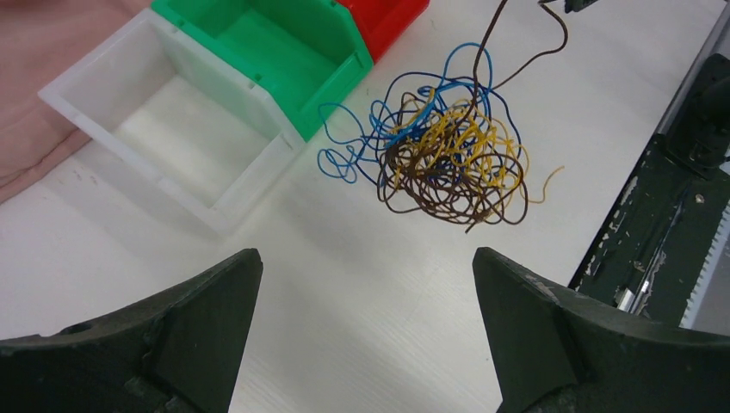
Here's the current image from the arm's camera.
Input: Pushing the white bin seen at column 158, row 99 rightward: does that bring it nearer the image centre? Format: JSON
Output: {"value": "yes"}
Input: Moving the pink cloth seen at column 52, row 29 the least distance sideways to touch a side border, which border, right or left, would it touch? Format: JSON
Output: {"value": "left"}
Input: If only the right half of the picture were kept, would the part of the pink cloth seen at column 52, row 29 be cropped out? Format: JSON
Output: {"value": "yes"}
